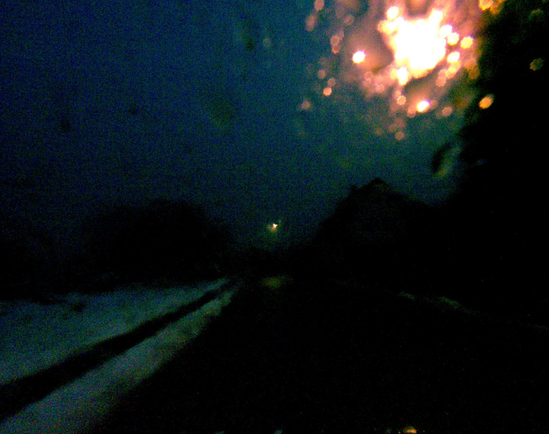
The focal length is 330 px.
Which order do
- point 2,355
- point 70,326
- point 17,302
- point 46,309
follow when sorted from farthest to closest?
point 17,302 → point 46,309 → point 70,326 → point 2,355

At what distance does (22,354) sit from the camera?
5.35 metres

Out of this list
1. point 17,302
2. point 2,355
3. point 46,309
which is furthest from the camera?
point 17,302

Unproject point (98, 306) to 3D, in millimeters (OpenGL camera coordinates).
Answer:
(-8690, -4282, -14686)

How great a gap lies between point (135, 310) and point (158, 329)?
3.58 m

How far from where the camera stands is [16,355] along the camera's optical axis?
17.6 ft

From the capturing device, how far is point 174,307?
10.9m

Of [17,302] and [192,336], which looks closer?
[192,336]

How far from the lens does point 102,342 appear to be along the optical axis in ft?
19.8

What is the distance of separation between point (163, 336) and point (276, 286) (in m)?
16.8

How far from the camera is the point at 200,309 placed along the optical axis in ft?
35.9

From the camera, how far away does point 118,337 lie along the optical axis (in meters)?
6.59

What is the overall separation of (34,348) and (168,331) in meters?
2.54

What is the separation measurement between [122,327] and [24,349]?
1.88 metres

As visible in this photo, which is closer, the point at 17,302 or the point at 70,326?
the point at 70,326

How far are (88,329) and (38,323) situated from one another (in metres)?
4.41

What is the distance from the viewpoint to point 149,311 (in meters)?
9.91

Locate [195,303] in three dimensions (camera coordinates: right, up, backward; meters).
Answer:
(-3.60, -3.53, -12.72)

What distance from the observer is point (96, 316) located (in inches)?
402

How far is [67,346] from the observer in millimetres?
5751

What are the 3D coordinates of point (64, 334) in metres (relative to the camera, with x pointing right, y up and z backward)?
(-5.07, -2.73, -7.13)

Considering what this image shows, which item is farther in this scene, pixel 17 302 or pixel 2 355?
pixel 17 302

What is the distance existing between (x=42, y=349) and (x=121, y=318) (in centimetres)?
325
